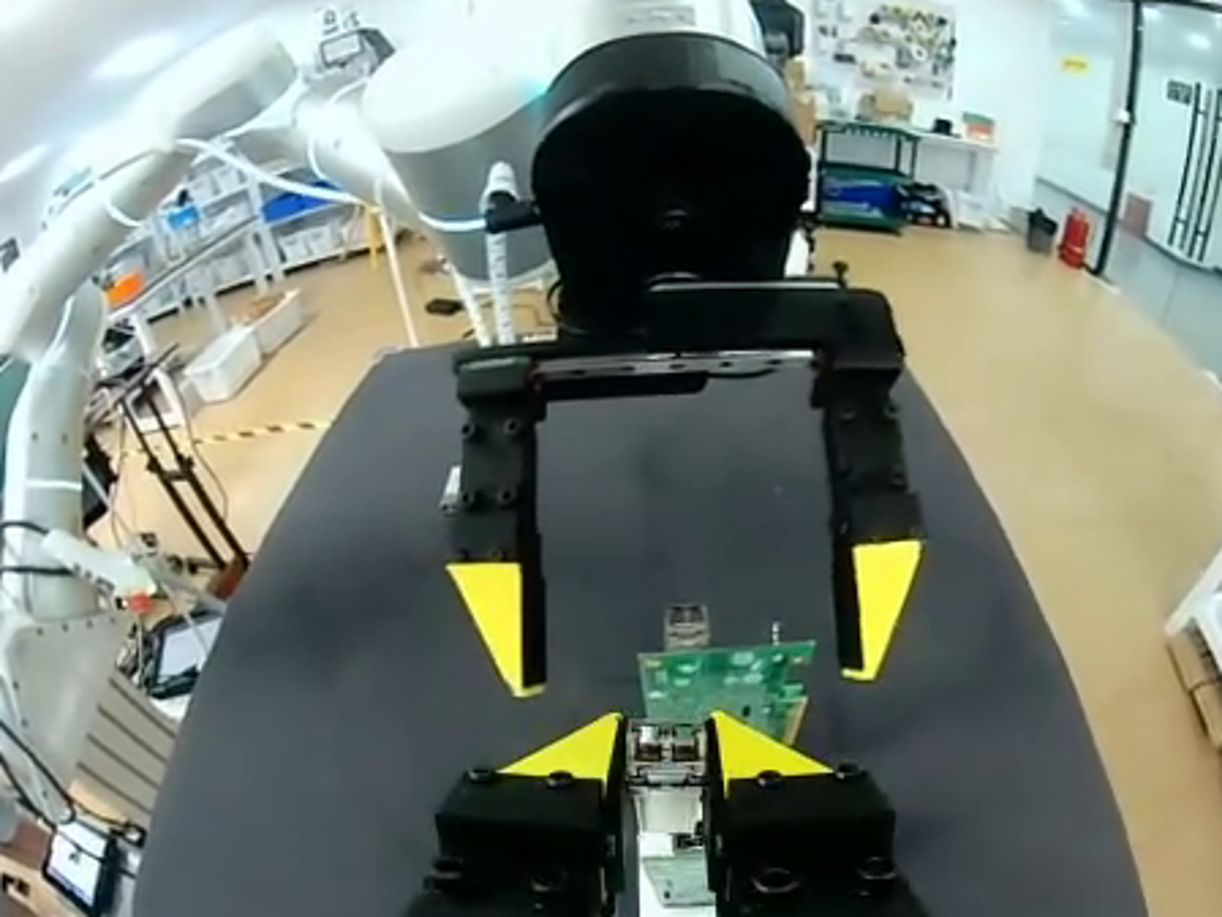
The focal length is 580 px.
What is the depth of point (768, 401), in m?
0.574
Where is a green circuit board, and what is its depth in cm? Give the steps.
Pixel: (752, 681)
Endpoints: (643, 692), (804, 692)
Apparent size = 804 - 643 = 161 px
Real size ~ 6.6 cm
Distance = focal length * real size / apparent size = 580 * 6.6 / 161 = 23.8 cm
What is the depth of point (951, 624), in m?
0.374
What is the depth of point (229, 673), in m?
0.346
